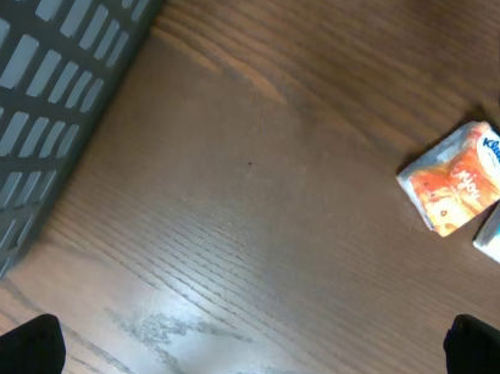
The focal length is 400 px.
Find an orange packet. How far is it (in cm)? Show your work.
Pixel: (468, 172)
Edges: (438, 144), (484, 209)
Size in pixels = √((484 - 438)² + (209 - 144)²) = 80 px
Actual size ≈ 5.5 cm
Distance = focal length · actual size / size in pixels = 400 · 5.5 / 80 = 27.5 cm
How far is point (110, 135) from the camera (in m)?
0.32
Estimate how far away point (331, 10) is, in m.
0.31
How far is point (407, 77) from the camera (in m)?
0.30
